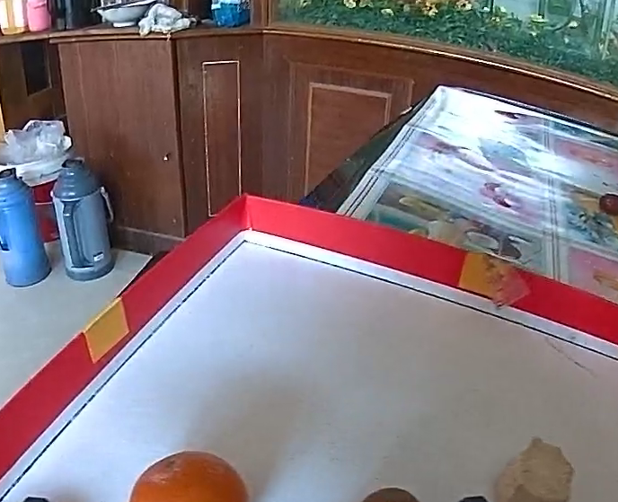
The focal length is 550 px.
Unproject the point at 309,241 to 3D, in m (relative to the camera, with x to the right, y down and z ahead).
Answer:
(0.000, -0.005, 0.302)

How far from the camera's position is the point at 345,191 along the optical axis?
0.395 meters

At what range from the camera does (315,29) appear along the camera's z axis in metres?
1.391

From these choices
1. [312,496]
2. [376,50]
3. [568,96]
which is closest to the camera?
[312,496]

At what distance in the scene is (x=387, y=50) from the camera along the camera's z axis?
4.397 ft

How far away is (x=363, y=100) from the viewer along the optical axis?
1425 mm

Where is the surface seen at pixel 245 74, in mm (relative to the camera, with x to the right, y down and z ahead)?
(-162, -491, 1465)

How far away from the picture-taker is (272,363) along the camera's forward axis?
22.7 cm

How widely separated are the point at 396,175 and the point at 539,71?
3.391ft

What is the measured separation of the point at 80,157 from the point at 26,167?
17.5cm

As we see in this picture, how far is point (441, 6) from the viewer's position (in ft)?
4.275

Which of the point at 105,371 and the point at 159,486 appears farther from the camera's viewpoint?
the point at 105,371

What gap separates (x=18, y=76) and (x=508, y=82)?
5.266ft

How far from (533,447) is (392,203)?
9.21 inches

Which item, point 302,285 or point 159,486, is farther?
point 302,285

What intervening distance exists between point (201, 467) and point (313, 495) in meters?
0.048

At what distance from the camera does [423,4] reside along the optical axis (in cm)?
131.1

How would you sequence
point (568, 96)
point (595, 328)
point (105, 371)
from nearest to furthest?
point (105, 371) < point (595, 328) < point (568, 96)

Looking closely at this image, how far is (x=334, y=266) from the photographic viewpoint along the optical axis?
294 millimetres

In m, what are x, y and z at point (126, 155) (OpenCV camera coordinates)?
(-0.527, -0.295, 1.559)

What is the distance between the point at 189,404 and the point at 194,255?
8.6cm

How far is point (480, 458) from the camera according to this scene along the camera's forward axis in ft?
0.627

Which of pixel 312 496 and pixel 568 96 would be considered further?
pixel 568 96
